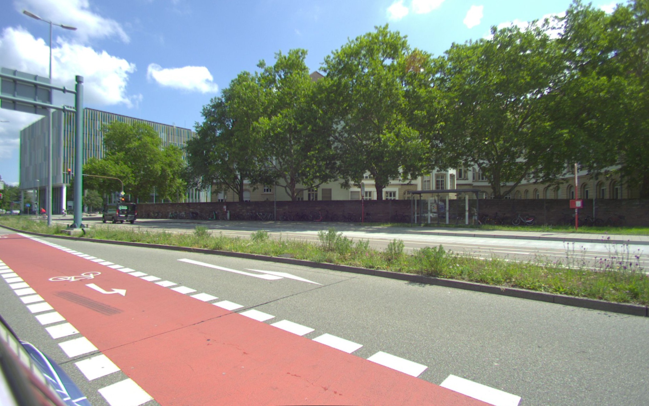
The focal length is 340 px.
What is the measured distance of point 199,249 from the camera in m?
10.4

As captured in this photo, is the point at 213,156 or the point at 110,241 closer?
the point at 110,241

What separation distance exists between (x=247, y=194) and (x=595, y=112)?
51539 millimetres

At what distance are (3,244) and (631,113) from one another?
1486 inches

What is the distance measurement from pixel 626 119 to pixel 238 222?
115ft

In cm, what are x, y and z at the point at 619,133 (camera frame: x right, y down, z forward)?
(2111, -469, 2374)

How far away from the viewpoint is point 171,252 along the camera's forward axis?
10.5 m

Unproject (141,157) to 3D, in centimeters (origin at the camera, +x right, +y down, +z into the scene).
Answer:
(-2754, -674, 5232)

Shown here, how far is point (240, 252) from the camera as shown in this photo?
31.2 ft

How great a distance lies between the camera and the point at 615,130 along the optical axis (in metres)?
24.0

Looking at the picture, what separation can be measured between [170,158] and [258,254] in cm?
5600

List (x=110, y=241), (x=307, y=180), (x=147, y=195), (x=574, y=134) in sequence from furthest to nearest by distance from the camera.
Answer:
(x=147, y=195) → (x=307, y=180) → (x=574, y=134) → (x=110, y=241)

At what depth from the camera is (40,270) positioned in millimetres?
7861

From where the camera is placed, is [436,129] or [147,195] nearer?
[436,129]

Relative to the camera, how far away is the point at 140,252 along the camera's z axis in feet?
35.3

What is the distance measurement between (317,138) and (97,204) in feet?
241

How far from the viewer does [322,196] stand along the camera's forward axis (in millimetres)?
47960

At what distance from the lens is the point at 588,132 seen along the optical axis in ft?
87.3

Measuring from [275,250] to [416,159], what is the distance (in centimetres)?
2166

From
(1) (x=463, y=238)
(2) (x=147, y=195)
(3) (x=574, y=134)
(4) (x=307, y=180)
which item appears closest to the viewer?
(1) (x=463, y=238)

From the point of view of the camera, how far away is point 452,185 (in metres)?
59.5

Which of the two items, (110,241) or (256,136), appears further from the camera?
(256,136)

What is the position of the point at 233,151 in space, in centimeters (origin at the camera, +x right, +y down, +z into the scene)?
(-889, -508, 3465)
